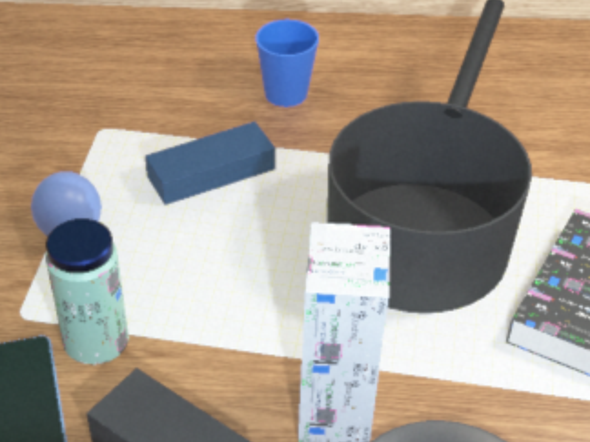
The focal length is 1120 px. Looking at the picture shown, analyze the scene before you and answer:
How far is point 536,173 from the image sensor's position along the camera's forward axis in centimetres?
129.6

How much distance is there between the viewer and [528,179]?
1.113m

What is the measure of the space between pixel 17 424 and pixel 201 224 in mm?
321

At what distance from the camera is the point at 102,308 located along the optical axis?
102.2 cm

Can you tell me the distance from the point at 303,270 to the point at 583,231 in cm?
29.1

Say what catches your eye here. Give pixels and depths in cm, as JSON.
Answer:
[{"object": "box", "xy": [343, 333], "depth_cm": 90.2}, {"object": "ball", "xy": [64, 200], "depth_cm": 114.9}, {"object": "cup", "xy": [286, 70], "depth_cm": 133.0}, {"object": "pot", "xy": [436, 188], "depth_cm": 126.8}]

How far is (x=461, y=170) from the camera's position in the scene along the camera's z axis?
1.240m

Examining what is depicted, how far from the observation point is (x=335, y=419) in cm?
98.2

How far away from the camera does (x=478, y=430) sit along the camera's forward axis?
3.309 ft

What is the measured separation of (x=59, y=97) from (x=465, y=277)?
57.4cm

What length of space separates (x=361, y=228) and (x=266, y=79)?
1.559 ft

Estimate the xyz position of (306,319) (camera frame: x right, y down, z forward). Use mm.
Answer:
(9, 79, 892)

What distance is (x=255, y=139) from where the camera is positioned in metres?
1.279

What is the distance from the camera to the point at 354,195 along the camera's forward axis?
124.7 centimetres

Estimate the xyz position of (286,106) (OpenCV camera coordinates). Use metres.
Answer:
(-0.011, -0.138, 1.376)

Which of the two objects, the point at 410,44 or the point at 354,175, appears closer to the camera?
the point at 354,175
